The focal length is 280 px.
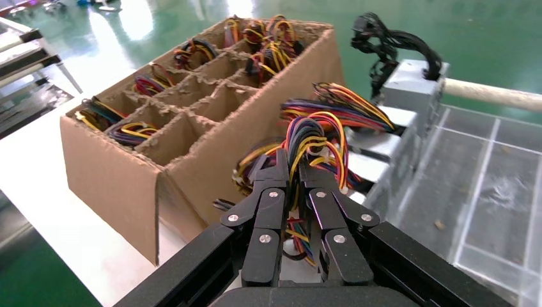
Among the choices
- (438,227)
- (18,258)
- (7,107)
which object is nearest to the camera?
(438,227)

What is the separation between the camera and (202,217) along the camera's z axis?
34.5cm

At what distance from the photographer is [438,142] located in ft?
1.663

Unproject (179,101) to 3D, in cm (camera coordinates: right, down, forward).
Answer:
(-16.4, -9.6, 48.6)

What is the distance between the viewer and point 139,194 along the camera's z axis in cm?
32.4

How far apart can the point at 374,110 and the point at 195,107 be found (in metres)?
0.250

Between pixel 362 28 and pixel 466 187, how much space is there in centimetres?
30.2

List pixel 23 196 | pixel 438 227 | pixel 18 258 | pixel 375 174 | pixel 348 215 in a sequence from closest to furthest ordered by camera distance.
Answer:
1. pixel 348 215
2. pixel 375 174
3. pixel 438 227
4. pixel 23 196
5. pixel 18 258

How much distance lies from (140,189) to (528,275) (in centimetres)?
48.2

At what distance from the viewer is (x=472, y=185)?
440mm

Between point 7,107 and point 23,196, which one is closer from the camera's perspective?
point 23,196

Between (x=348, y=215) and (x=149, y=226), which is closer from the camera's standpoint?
(x=348, y=215)

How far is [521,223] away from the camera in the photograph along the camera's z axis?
1.273ft

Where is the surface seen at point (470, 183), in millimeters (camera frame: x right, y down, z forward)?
(317, 44, 443)

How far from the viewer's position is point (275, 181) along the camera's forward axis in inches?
5.09

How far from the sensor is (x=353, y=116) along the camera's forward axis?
0.323 m

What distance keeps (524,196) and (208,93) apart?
528 mm

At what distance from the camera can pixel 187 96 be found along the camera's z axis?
495 mm

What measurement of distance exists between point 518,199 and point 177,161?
488 millimetres

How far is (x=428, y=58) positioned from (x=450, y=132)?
0.653 feet

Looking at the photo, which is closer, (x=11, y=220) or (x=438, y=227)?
(x=438, y=227)

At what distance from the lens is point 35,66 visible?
1.264 meters

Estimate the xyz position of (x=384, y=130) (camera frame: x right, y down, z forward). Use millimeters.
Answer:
(132, -31, 330)
